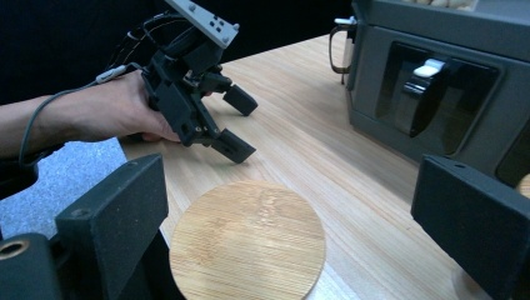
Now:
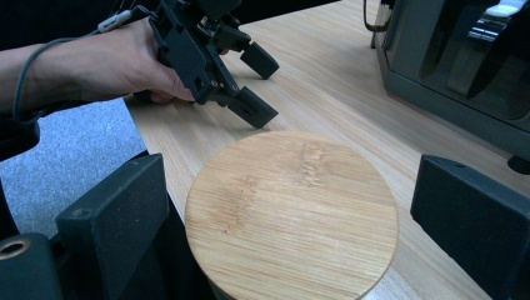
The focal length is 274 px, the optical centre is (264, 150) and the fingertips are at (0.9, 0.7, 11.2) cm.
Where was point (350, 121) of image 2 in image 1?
[320, 155]
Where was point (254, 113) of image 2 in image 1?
[234, 151]
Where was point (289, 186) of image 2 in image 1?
[248, 226]
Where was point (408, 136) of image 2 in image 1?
[368, 168]
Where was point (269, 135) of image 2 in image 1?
[236, 184]
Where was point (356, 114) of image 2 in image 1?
[325, 148]
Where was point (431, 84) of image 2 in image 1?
[385, 123]
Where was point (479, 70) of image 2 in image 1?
[415, 116]
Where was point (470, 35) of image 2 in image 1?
[404, 89]
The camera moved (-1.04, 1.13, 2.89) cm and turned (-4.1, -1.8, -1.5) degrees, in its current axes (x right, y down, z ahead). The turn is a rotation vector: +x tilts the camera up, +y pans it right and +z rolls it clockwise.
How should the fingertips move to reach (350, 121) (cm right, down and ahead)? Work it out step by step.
Same point in image 1: (320, 155)
Lens distortion: small
Without the rotation = (320, 155) rotated by (4.1, 1.8, 1.5) degrees = (329, 137)
Shift in x = 329 - 350 = -21 px
Pixels from centre = 329 - 264 = 65 px
Depth = (focal length * move right - pixels from centre * move ahead) / shift = (274 * (-1.04) - 65 * 2.89) / (-21) = (-284.96 - 187.85) / (-21) = -472.81 / (-21) = 22.5 cm
Right of the camera = (x - centre x) * depth / focal length = (350 - 264) * 22.5 / 274 = 7.1 cm
Down from the camera = (y - centre y) * depth / focal length = (121 - 150) * 22.5 / 274 = -2.4 cm
From the fingertips = (right, down, depth) - fingertips = (7.1, -2.4, 22.5) - (0.9, 0.7, 11.2) = (6.2, -3.1, 11.3) cm
If I closed now, would that point be between the fingertips? no
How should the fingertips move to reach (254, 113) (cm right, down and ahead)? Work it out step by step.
Same point in image 1: (234, 151)
Lens distortion: small
Without the rotation = (234, 151) rotated by (4.1, 1.8, 1.5) degrees = (243, 131)
Shift in y = 131 - 113 = 18 px
Pixels from centre = 131 - 150 = -19 px
Depth = (focal length * move down - pixels from centre * move ahead) / shift = (274 * 1.13 - (-19) * 2.89) / 18 = (309.62 - (-54.91)) / 18 = 364.53 / 18 = 20.3 cm
Right of the camera = (x - centre x) * depth / focal length = (254 - 264) * 20.3 / 274 = -0.7 cm
Down from the camera = (y - centre y) * depth / focal length = (113 - 150) * 20.3 / 274 = -2.7 cm
From the fingertips = (right, down, depth) - fingertips = (-0.7, -2.7, 20.3) - (0.9, 0.7, 11.2) = (-1.6, -3.4, 9.1) cm
If I closed now, would that point be between the fingertips? no
